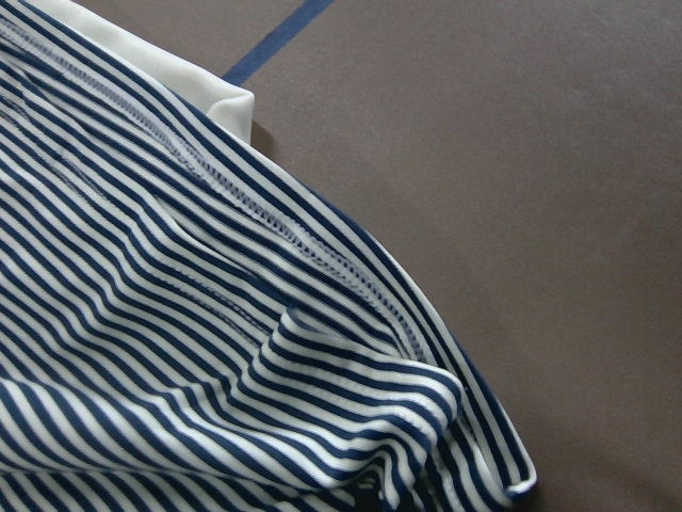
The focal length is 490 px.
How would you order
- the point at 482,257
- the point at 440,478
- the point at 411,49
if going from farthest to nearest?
the point at 411,49
the point at 482,257
the point at 440,478

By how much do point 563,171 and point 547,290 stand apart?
1.79 inches

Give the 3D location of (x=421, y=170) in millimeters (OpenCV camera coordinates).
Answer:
(30, -32, 190)

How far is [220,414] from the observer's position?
0.165 metres

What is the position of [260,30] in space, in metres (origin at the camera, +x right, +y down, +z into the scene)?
(-0.037, -0.101, 0.222)

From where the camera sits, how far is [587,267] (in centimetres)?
16.9

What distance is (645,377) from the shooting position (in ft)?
0.513

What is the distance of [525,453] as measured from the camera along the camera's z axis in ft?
0.488

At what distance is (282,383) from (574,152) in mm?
134

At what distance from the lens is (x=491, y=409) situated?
152 mm

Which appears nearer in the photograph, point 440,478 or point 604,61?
point 440,478

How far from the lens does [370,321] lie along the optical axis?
169 mm

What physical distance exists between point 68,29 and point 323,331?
0.576 feet

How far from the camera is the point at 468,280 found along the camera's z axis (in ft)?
0.573

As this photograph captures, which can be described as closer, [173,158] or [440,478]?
[440,478]

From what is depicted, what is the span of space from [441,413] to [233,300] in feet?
0.267

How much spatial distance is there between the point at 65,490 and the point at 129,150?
0.128 metres

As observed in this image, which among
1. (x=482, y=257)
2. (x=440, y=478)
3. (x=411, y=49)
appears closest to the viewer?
(x=440, y=478)

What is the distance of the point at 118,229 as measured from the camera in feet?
0.633

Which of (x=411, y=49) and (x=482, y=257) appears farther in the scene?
(x=411, y=49)

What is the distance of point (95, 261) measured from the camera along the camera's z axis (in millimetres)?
192

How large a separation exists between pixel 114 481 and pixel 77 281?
0.249ft

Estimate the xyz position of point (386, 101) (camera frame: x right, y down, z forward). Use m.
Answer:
(0.018, -0.062, 0.201)
